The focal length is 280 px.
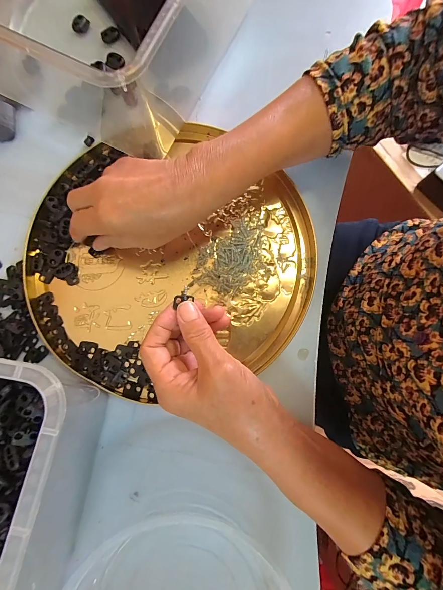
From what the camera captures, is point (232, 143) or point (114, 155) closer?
point (232, 143)

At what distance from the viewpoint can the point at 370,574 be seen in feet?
0.70

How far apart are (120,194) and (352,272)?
319 mm

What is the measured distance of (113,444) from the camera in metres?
0.28

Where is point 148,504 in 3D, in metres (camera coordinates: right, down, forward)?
(-0.068, 0.196, 0.265)

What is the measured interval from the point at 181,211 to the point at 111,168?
0.230ft

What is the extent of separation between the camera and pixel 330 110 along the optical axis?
240 mm

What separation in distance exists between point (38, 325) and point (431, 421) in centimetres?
36.1

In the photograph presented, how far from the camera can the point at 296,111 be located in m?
0.24

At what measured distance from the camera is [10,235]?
0.32 meters

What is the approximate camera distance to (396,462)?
0.35 metres

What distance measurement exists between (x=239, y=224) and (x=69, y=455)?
0.931ft

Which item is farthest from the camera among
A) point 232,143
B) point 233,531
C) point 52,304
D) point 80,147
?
point 80,147

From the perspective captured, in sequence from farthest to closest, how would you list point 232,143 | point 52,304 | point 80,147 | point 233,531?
1. point 80,147
2. point 52,304
3. point 233,531
4. point 232,143

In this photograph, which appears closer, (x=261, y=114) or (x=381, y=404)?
(x=261, y=114)

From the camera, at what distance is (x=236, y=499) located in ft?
0.88

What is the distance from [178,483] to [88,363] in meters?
0.14

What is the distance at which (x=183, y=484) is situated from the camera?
27.0 cm

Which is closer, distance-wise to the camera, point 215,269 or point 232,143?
point 232,143

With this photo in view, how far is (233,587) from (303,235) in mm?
340

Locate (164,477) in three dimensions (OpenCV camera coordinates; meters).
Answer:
(-0.054, 0.174, 0.271)

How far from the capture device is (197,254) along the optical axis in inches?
12.15

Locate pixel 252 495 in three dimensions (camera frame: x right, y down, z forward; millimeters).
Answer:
(30, 192, 272)
